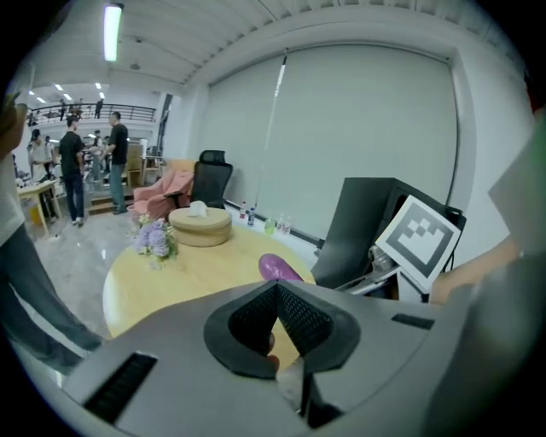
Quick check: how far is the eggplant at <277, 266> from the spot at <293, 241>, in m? 1.065 m
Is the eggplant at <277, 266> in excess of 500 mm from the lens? no
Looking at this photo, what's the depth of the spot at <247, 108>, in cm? 136.5 cm
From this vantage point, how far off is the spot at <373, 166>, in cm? 82.1 cm
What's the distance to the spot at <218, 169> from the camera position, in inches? 55.6 in
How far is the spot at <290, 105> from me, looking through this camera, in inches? 42.2 in
